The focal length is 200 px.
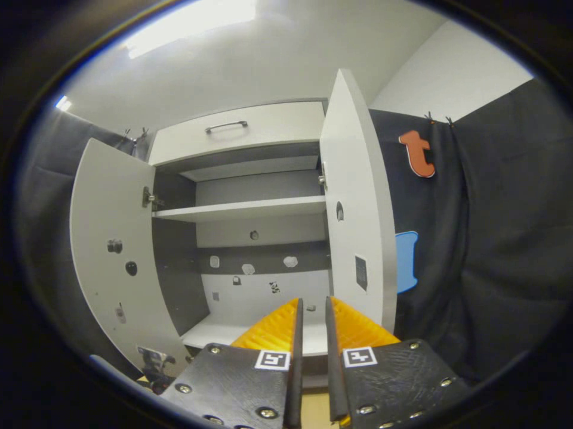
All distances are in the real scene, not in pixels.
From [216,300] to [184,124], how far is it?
0.731m

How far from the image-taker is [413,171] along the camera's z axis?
2.328ft

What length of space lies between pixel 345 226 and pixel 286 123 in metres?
0.363

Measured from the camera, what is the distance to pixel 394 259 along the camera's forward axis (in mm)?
145

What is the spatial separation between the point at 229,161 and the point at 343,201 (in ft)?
1.303

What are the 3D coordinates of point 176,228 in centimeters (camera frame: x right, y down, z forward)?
(-37.7, 5.1, 58.0)

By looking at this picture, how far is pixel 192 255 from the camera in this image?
66.1 centimetres

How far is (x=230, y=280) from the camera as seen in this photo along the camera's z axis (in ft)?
2.254

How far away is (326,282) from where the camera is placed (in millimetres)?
668

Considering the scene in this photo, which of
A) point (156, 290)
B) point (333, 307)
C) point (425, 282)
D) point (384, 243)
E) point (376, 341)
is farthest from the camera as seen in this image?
point (425, 282)

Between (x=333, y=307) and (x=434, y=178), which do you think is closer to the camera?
(x=333, y=307)

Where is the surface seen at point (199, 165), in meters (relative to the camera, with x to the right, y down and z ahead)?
(-0.266, -0.166, 0.527)

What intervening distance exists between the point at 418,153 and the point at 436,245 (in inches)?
19.71

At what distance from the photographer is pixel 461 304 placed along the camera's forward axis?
1.911 feet

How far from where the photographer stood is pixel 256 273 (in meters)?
0.685

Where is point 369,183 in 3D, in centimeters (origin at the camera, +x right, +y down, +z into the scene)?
(7.6, -3.3, 16.5)

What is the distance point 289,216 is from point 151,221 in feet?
1.538

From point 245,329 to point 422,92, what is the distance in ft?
6.777

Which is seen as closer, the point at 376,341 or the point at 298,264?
the point at 376,341

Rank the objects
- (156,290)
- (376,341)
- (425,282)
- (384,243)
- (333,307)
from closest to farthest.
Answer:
(376,341) < (333,307) < (384,243) < (156,290) < (425,282)

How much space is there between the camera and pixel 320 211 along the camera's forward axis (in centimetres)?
64.6

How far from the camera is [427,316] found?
0.625m

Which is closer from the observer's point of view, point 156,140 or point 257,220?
point 156,140
